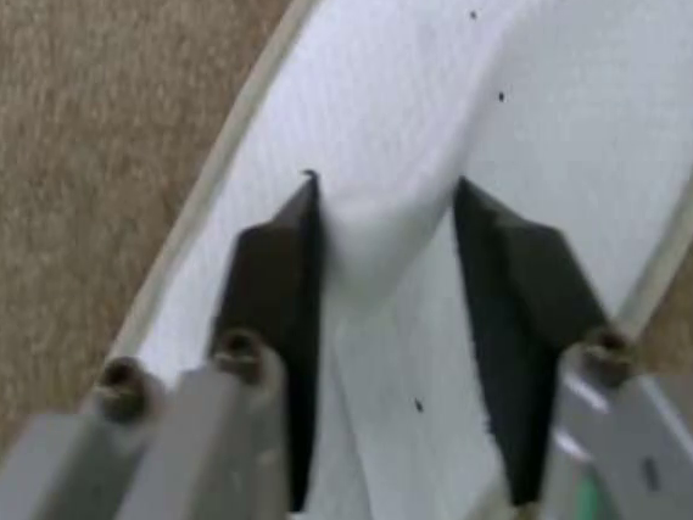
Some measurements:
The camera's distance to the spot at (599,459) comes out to 82 millimetres.
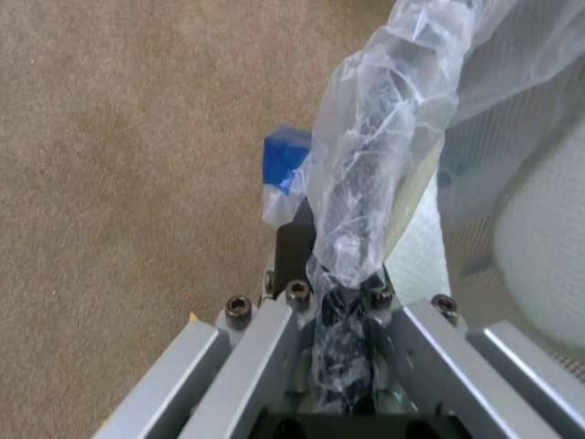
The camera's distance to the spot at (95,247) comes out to 360 millimetres.
